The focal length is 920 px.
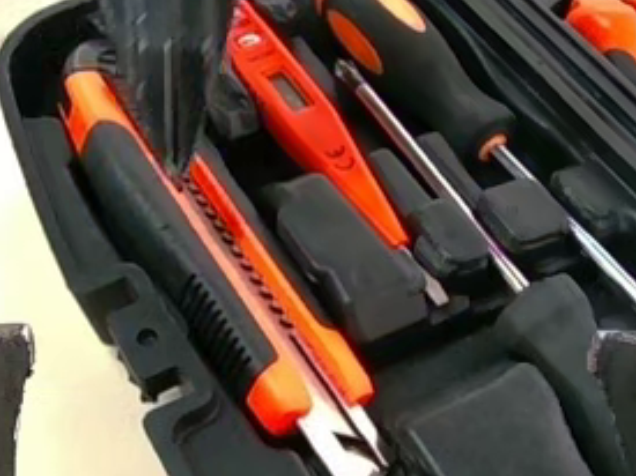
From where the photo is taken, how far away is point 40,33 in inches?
10.46

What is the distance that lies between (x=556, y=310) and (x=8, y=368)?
0.14 m

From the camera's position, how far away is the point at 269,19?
0.28 metres

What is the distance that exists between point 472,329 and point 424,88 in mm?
74

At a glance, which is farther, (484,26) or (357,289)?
(484,26)

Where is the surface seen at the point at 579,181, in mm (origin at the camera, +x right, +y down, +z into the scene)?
(66, -14, 242)

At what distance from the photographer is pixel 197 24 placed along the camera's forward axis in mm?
210

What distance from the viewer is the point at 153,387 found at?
7.65 inches

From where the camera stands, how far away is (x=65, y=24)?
0.890ft

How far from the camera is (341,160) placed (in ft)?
0.80

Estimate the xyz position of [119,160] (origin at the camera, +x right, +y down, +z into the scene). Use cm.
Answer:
(-5.0, -2.0, 23.2)

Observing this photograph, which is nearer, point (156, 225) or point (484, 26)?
point (156, 225)

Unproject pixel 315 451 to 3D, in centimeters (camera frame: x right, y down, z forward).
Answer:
(0.0, 4.5, 19.0)

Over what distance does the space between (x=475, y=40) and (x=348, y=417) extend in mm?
128

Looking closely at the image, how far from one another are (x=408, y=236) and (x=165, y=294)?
6.2 cm

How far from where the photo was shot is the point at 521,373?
0.20m

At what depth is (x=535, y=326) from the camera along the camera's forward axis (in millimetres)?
210

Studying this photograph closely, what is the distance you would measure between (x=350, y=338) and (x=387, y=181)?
0.160 feet

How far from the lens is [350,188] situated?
0.24m
